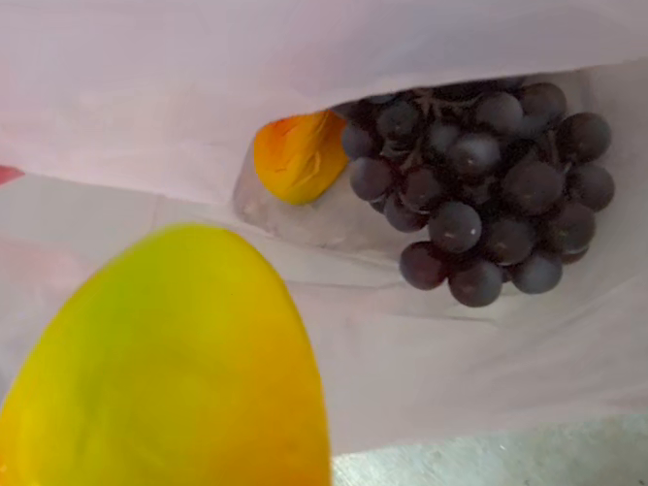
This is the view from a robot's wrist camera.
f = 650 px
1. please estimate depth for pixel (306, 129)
32.3 cm
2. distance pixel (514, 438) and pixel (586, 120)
12.5 cm
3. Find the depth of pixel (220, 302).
7.8 cm
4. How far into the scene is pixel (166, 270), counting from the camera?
7.8 cm
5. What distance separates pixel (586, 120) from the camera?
28.3 cm
